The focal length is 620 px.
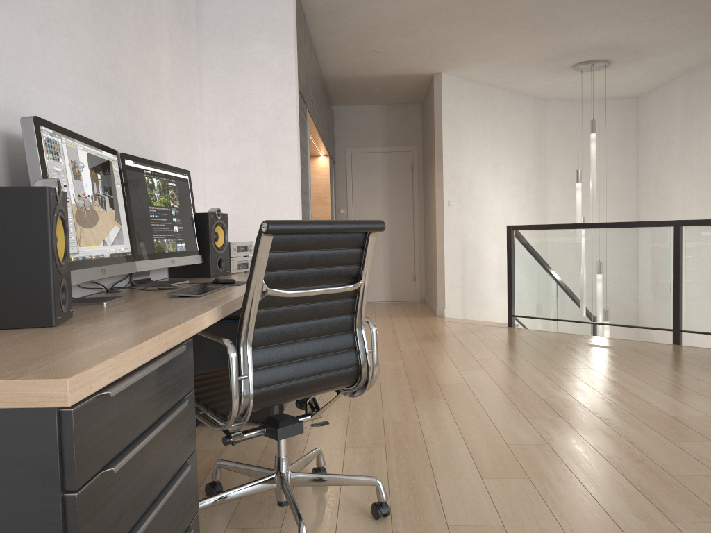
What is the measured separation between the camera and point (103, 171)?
2117 millimetres

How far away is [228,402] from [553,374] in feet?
8.99

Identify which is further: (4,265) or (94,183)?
(94,183)

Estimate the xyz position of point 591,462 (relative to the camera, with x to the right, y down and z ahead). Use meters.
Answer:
(0.96, 0.80, 2.50)

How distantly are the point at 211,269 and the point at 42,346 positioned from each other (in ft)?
6.34

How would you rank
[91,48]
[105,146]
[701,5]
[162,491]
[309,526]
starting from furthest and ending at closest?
[701,5] → [91,48] → [105,146] → [309,526] → [162,491]

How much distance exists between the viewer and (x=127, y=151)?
2.66m

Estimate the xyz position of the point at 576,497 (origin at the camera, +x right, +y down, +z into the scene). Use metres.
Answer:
(0.78, 0.82, 2.17)

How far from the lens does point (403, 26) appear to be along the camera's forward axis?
5.22m

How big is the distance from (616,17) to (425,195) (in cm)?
348

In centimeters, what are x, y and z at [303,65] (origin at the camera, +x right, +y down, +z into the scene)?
(-37, -144, 441)

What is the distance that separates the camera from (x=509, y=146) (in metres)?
7.71

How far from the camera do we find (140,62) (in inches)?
112

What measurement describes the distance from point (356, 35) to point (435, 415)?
361cm

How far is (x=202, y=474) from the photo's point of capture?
8.12 ft

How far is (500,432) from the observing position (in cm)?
291

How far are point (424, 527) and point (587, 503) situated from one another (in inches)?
23.5

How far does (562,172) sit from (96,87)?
23.3ft

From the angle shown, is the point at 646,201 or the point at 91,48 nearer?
the point at 91,48

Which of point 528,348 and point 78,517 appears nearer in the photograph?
point 78,517

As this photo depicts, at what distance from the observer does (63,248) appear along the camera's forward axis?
1.56 metres

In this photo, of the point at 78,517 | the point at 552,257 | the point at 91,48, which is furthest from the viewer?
the point at 552,257

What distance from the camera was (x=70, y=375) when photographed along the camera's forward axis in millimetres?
916
